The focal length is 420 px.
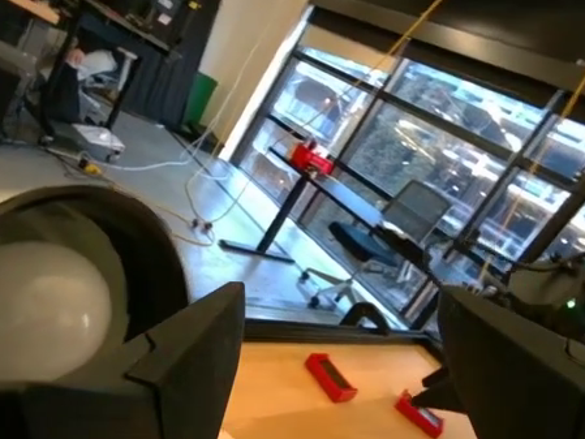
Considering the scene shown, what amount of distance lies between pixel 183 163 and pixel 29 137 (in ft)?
5.581

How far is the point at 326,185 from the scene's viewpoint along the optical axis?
262.5cm

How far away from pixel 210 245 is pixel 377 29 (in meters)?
2.905

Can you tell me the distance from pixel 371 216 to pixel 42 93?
2.342 metres

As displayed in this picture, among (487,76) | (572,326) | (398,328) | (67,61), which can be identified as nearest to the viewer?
(572,326)

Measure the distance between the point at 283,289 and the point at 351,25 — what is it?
10.118 feet

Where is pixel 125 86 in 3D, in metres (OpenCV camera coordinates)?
(-1.296, -1.032, 3.314)

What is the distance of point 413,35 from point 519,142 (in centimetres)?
143.5

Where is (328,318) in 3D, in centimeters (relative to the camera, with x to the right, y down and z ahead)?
(25.6, 69.5, 294.0)

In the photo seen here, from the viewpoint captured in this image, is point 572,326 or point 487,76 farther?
point 487,76

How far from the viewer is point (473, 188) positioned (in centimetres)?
349.0

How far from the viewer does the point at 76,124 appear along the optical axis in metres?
3.147

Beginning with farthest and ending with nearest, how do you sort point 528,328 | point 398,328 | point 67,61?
point 67,61
point 398,328
point 528,328

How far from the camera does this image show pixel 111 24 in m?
2.747

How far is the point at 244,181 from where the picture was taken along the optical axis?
4869 millimetres

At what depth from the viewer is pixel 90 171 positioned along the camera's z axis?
2.907 meters

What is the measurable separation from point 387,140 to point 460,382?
13.624ft

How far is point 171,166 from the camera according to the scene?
4.075 m

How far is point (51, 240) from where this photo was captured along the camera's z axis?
178 mm

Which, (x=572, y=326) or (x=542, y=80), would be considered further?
(x=542, y=80)

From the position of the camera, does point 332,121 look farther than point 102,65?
Yes

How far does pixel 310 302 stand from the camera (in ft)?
9.870

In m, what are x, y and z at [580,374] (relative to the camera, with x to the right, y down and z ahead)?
(0.043, 0.023, 0.061)
